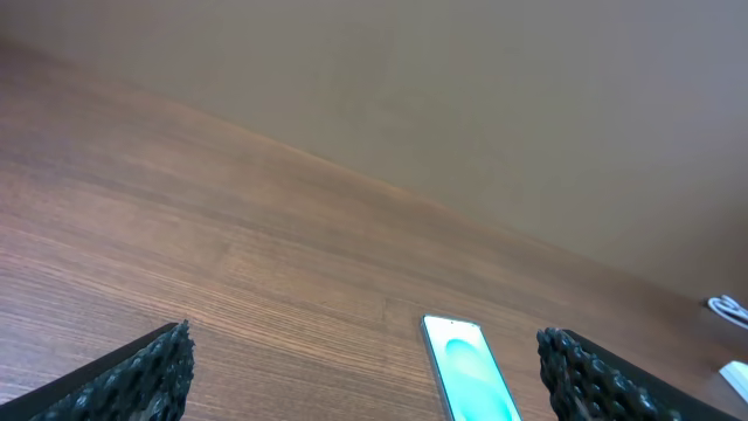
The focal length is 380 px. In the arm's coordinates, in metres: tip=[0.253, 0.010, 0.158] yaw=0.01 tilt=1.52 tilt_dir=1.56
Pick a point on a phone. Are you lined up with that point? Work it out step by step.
Phone: pixel (470, 373)
Where the gripper would land if it went straight down: below the picture
Error right in the picture ≈ 0.165 m
Error up in the picture ≈ 0.160 m
Picture right, in the arm's axes = (cos(yaw), sin(yaw)) = (cos(0.01), sin(0.01)) = (1.000, 0.010)
Picture up, in the arm's axes = (-sin(yaw), cos(yaw)) = (-0.010, 1.000)
Move = error right * picture right + error up * picture up = 0.165 * (1.000, 0.010) + 0.160 * (-0.010, 1.000) = (0.163, 0.162) m
Goal = tip + move = (0.253, 0.010) + (0.163, 0.162) = (0.416, 0.172) m
Distance to move = sqrt(0.163^2 + 0.162^2) = 0.230 m
Lined up (within 0.02 m)? 0.230 >= 0.02, so no
